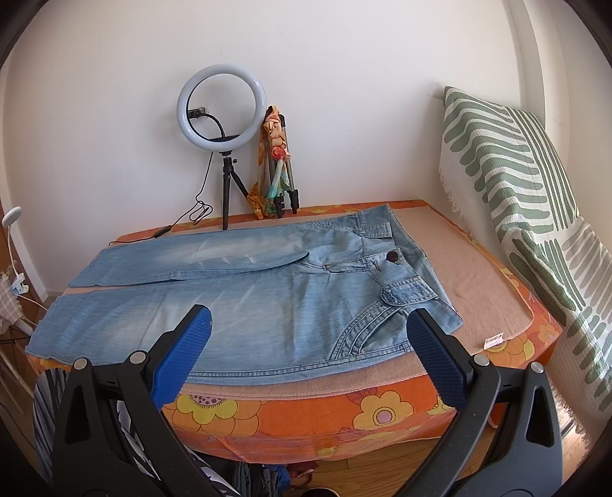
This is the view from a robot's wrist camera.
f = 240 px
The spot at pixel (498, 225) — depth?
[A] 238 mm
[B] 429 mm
[B] 429 mm

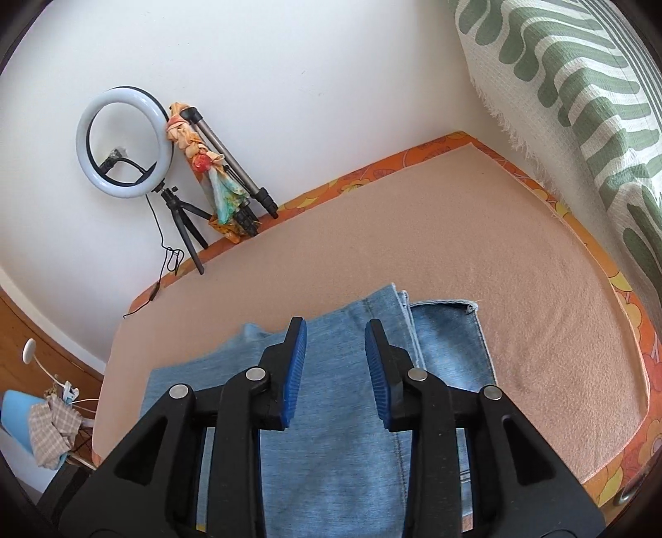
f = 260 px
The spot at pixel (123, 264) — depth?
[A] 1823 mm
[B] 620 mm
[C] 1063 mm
[B] 620 mm

